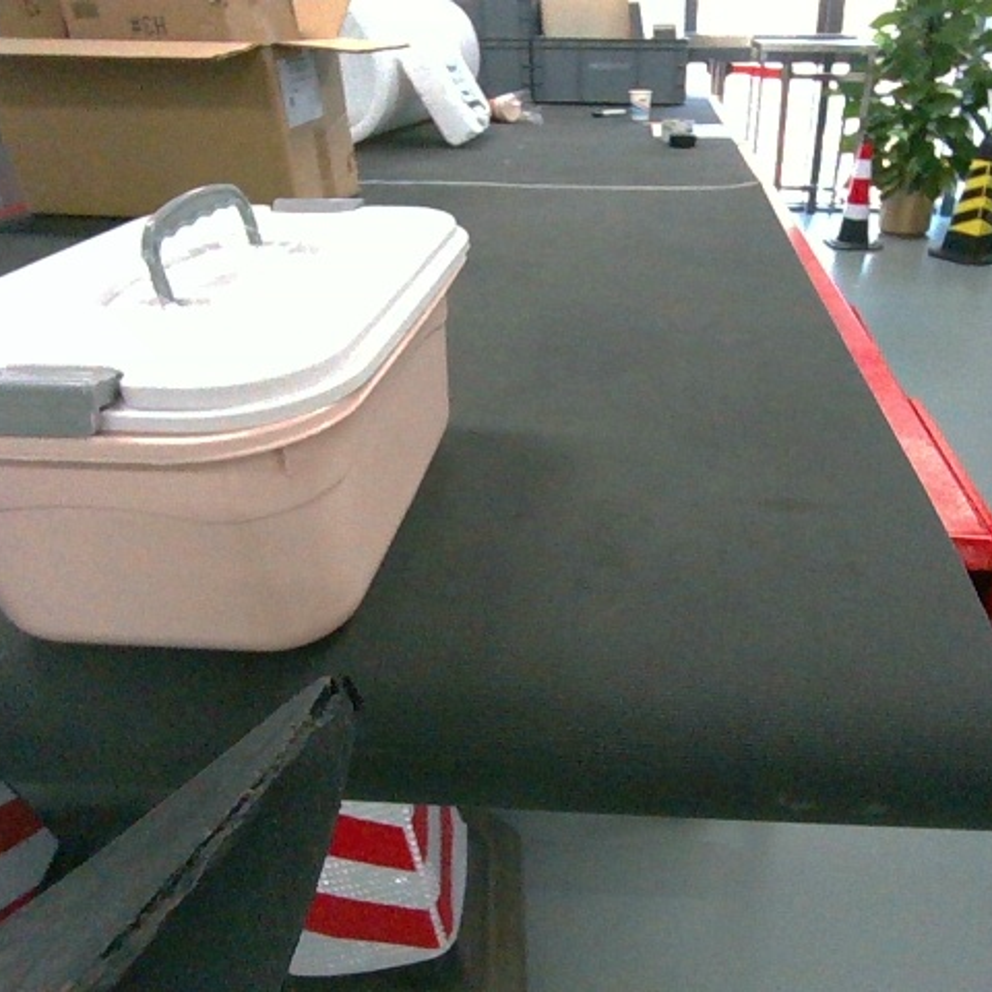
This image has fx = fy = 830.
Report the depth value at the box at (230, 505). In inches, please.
14.1 in
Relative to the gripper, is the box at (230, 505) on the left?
yes
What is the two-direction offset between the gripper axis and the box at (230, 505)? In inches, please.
6.9 in to the left, 4.2 in down
